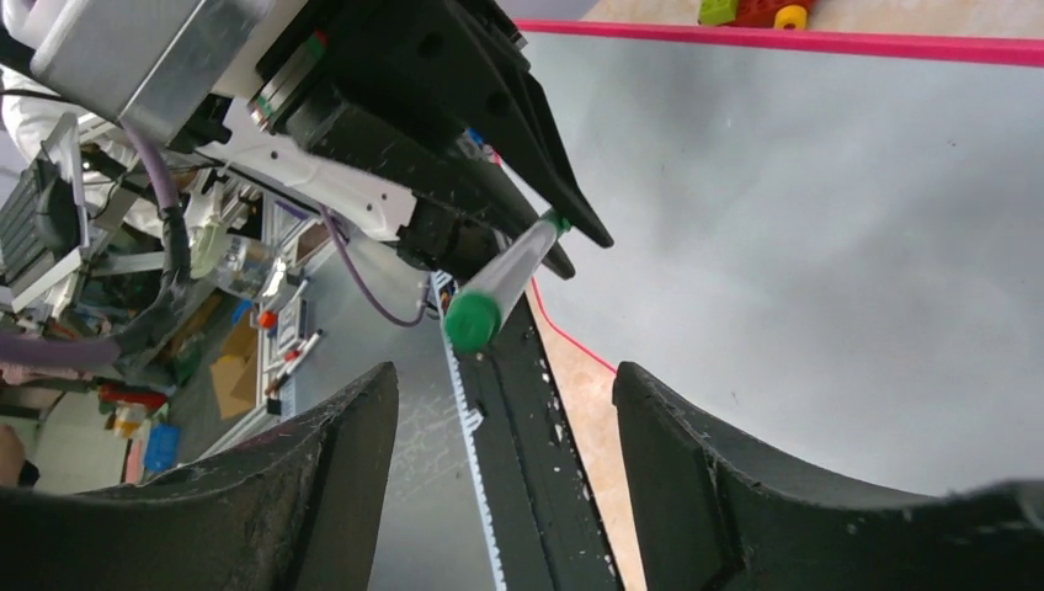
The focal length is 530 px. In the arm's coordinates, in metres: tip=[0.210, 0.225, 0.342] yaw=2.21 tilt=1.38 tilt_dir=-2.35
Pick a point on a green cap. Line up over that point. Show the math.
Green cap: at (473, 314)
Going straight down, the gripper lands at: (793, 486)
Error right in the picture ≈ 0.024 m, ignoring height (the point only appears left of the landing spot because of the viewpoint)
Error up in the picture ≈ -0.004 m
Picture right, in the arm's axes = (cos(yaw), sin(yaw)) = (cos(2.21), sin(2.21)) = (-0.597, 0.803)
Picture up, in the arm's axes = (-sin(yaw), cos(yaw)) = (-0.803, -0.597)
Move = error right · picture right + error up · picture up = 0.024 · (-0.597, 0.803) + (-0.004) · (-0.803, -0.597) = (-0.011, 0.022) m
Target = tip + move = (0.210, 0.225) + (-0.011, 0.022) = (0.199, 0.247) m
Length of the move = √((-0.011)² + 0.022²) = 0.025 m
Lined up already (within 0.02 m)? 0.025 ≥ 0.02, so no
